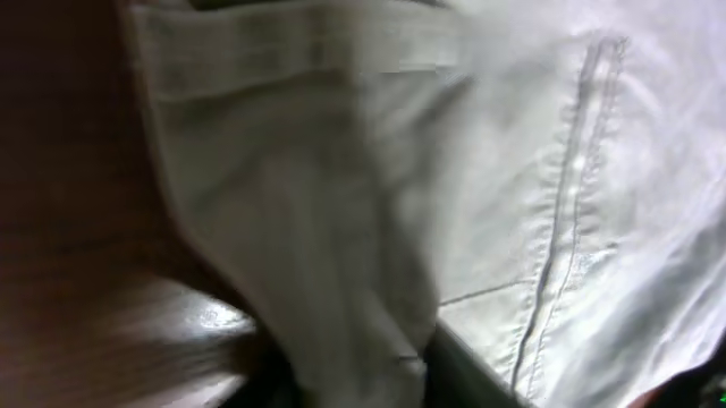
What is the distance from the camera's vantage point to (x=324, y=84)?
0.068 meters

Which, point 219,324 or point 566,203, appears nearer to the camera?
point 219,324

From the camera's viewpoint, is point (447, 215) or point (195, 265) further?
point (447, 215)

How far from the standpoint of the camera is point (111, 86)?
0.055 metres

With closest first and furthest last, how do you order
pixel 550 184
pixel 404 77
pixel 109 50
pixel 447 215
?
pixel 109 50 < pixel 404 77 < pixel 447 215 < pixel 550 184

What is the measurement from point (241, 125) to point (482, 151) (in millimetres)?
62

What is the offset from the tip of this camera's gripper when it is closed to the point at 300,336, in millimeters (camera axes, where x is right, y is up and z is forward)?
(-13, 5, -16)

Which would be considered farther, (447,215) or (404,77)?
(447,215)

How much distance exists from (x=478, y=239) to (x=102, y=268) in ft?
0.299

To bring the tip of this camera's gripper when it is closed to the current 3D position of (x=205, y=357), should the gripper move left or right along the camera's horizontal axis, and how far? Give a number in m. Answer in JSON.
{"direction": "left", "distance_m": 0.034}

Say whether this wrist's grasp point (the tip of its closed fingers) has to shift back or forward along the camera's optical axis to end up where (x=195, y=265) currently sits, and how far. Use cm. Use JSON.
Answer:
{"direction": "back", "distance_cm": 2.4}

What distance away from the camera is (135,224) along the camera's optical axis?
64 millimetres

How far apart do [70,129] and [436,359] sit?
75 millimetres

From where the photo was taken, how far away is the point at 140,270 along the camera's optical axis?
0.067m

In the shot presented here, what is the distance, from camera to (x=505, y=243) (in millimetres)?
117

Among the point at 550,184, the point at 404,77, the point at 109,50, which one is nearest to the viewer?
the point at 109,50

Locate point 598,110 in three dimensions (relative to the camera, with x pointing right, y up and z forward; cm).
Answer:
(7.7, 3.1, 12.1)

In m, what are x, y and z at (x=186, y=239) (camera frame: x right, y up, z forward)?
(-0.033, -0.006, 0.068)

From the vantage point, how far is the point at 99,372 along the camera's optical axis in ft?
0.227

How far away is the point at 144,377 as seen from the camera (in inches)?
2.92

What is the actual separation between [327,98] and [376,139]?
1.4cm

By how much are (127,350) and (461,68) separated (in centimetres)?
9.2

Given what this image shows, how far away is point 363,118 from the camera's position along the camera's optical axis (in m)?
0.074

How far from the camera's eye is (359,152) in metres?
0.076

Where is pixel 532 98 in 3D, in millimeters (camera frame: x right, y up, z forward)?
(47, 30, 103)

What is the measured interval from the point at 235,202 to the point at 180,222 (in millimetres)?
10

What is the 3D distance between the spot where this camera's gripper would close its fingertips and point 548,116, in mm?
83
